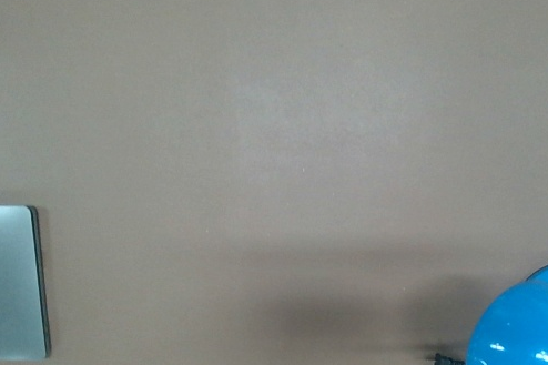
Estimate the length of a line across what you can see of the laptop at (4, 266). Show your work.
Real size ~ 21.2 cm
Endpoints: (4, 206), (4, 360)
Size in the image = 360 - 206 = 154 px
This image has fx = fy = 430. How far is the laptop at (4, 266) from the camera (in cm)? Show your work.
Distance = focal length * real size / size in the image = 430 * 21.2 / 154 = 59.2 cm
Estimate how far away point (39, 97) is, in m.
0.542
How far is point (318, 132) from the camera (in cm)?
53.8
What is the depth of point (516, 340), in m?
0.338
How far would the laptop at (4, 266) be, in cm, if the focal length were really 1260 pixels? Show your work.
Distance = focal length * real size / size in the image = 1260 * 21.2 / 154 = 173.5 cm
